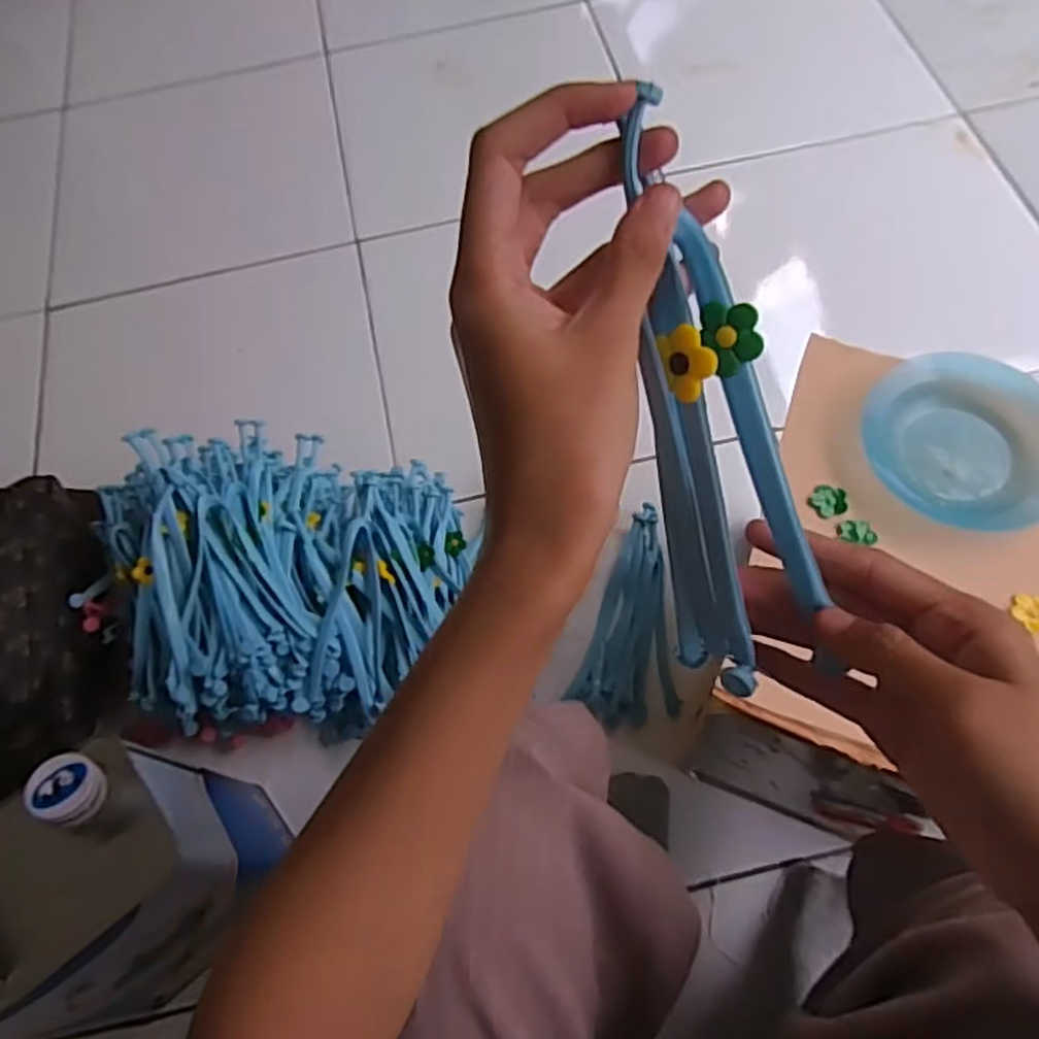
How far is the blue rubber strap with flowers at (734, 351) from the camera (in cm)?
26.2
